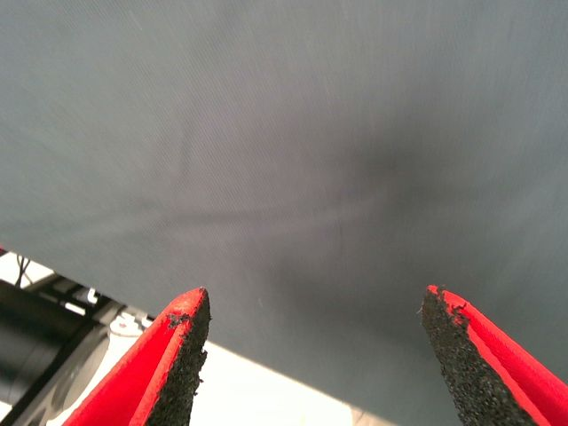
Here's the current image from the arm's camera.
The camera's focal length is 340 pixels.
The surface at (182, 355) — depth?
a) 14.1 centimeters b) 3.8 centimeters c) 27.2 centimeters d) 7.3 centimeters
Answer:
d
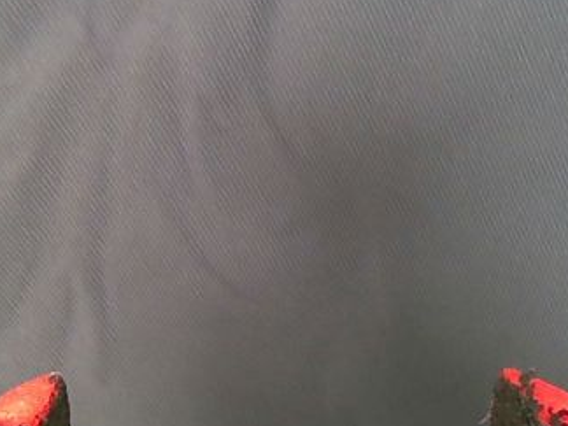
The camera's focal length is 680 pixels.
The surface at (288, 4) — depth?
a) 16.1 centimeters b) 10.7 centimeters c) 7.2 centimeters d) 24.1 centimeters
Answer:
a
